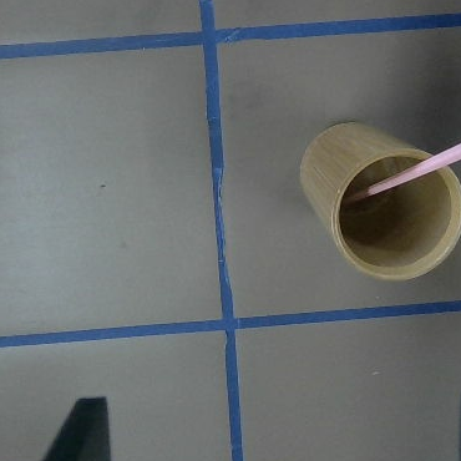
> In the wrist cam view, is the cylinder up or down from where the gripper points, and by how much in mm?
Up by 9 millimetres
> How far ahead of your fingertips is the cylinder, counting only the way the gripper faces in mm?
253 millimetres
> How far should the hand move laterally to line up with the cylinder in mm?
Right by 101 millimetres
